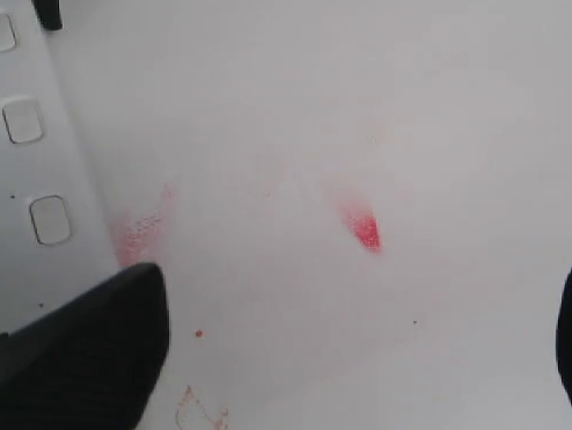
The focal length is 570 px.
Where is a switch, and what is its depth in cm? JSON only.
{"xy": [50, 219], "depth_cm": 21.3}
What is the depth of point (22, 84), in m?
0.229
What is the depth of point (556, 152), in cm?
32.1
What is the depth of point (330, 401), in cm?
24.4
